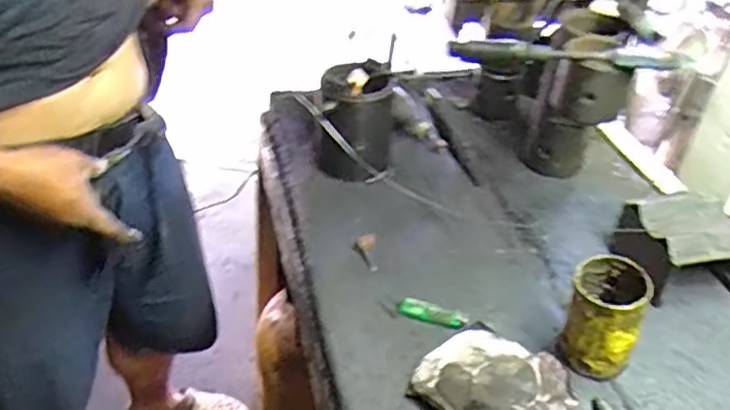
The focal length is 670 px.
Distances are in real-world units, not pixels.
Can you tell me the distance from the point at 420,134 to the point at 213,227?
129.9cm

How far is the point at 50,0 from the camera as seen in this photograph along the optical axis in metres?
0.73

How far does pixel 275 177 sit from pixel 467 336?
0.46 m

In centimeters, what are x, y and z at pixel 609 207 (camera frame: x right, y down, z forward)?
(35.6, 0.4, 97.2)

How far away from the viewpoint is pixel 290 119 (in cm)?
113.7

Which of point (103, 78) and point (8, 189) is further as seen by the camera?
point (103, 78)

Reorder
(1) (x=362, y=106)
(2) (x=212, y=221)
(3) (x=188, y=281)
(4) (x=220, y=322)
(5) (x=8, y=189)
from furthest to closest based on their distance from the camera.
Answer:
(2) (x=212, y=221) → (4) (x=220, y=322) → (3) (x=188, y=281) → (1) (x=362, y=106) → (5) (x=8, y=189)

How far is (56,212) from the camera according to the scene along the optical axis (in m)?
0.71

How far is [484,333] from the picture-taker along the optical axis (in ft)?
2.46

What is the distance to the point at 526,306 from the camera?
78.9cm

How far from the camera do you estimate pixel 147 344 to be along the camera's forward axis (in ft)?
3.76

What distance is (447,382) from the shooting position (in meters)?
0.70

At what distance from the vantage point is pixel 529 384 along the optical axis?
2.267ft

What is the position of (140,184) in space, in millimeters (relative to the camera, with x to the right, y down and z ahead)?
(-315, -29, 931)

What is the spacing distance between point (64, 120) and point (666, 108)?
6.808 feet

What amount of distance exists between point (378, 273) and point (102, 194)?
34.5cm

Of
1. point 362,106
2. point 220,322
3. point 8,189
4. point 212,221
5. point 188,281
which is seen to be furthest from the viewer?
point 212,221

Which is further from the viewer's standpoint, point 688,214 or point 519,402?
point 688,214

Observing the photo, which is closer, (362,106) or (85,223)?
(85,223)

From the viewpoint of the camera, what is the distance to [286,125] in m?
1.12

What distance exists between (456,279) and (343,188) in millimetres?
257

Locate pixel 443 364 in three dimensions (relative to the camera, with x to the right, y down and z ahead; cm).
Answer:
(8.5, 17.5, 72.8)

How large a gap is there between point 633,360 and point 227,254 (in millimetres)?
1573
